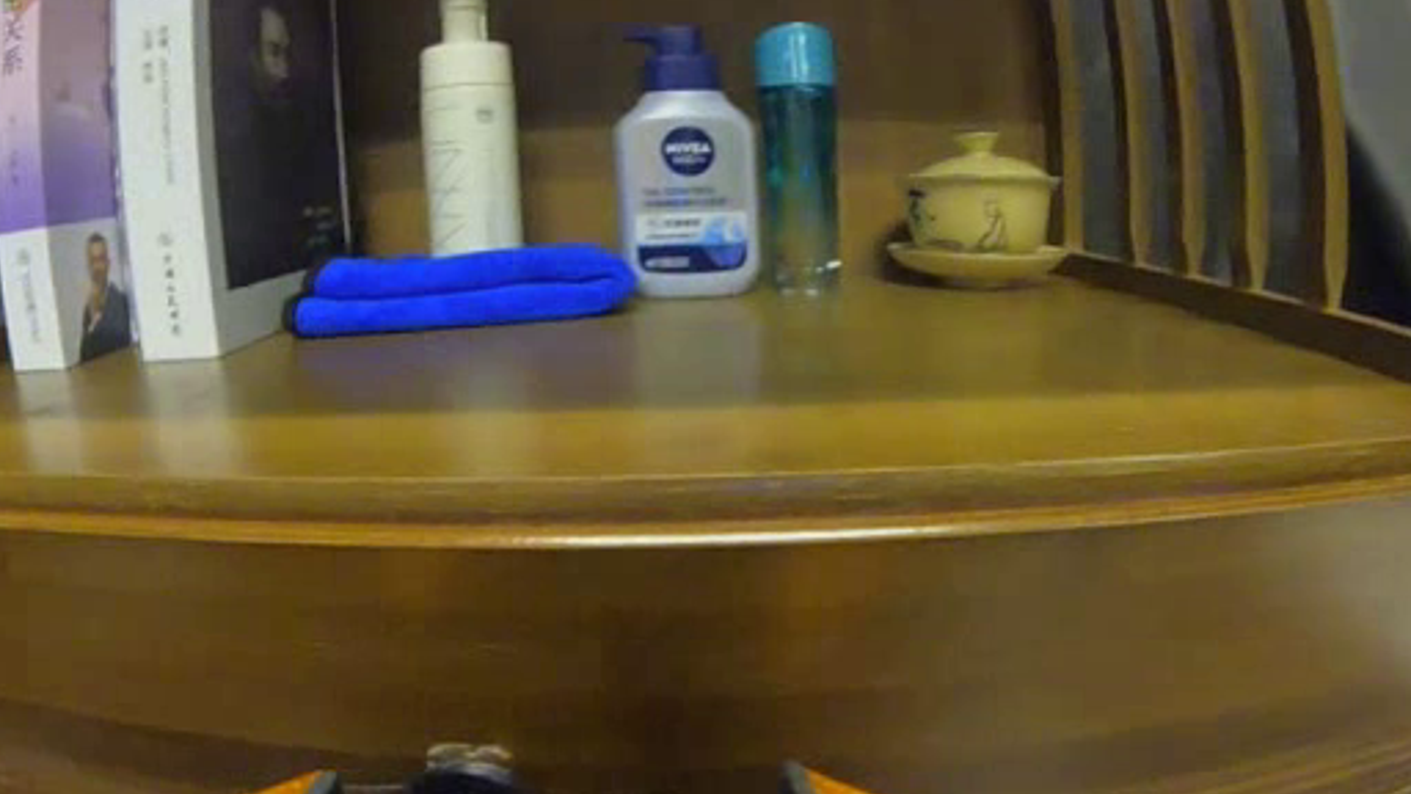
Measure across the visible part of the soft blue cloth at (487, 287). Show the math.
Actual size ≈ 13.3 cm
Edge pixels: (297, 301), (632, 278)
Size in the image = √((632 − 297)² + (301 − 278)²) = 336 px
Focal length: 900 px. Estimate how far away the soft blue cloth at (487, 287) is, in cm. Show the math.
Depth = focal length × actual size ÷ size in the image = 900 × 13.3 ÷ 336 = 35.6 cm
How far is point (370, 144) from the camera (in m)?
0.481
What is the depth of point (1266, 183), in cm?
25.0
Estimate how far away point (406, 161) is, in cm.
48.3
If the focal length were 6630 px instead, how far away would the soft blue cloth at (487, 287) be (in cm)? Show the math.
Depth = focal length × actual size ÷ size in the image = 6630 × 13.3 ÷ 336 = 262.4 cm
